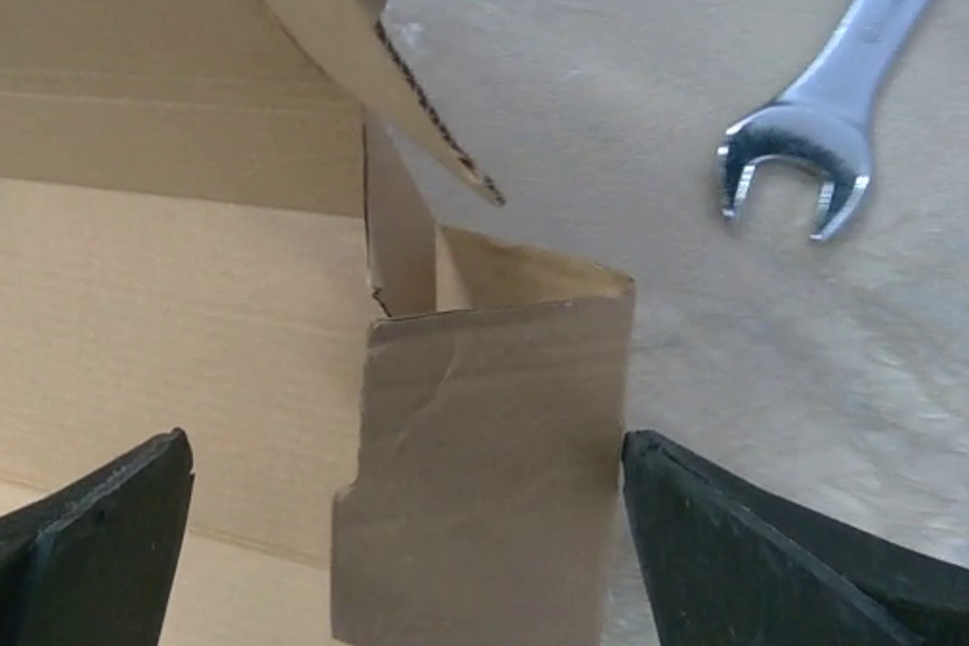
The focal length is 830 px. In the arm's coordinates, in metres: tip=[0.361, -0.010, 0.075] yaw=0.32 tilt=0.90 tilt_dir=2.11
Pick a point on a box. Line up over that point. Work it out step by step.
Box: pixel (50, 96)
Spot straight below the gripper: (408, 425)
Offset right in the picture ≈ -0.084 m
Offset up in the picture ≈ 0.068 m
Picture right, in the arm's axes = (cos(yaw), sin(yaw)) = (cos(0.32), sin(0.32)) = (0.949, 0.315)
Picture up, in the arm's axes = (-sin(yaw), cos(yaw)) = (-0.315, 0.949)
Move = offset right · picture right + offset up · picture up = -0.084 · (0.949, 0.315) + 0.068 · (-0.315, 0.949) = (-0.101, 0.038) m
Target = tip + move = (0.361, -0.010) + (-0.101, 0.038) = (0.260, 0.028) m
Length of the move = √((-0.101)² + 0.038²) = 0.108 m
Already lined up (within 0.02 m)? 0.108 ≥ 0.02, so no
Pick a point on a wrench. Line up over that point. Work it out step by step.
Wrench: pixel (805, 129)
Spot straight below the gripper: (408, 425)
Offset right in the picture ≈ 0.077 m
Offset up in the picture ≈ 0.063 m
Picture right, in the arm's axes = (cos(yaw), sin(yaw)) = (cos(0.32), sin(0.32)) = (0.949, 0.315)
Picture up, in the arm's axes = (-sin(yaw), cos(yaw)) = (-0.315, 0.949)
Move = offset right · picture right + offset up · picture up = 0.077 · (0.949, 0.315) + 0.063 · (-0.315, 0.949) = (0.053, 0.084) m
Target = tip + move = (0.361, -0.010) + (0.053, 0.084) = (0.414, 0.074) m
Length of the move = √(0.053² + 0.084²) = 0.099 m
Already lined up (within 0.02 m)? 0.099 ≥ 0.02, so no
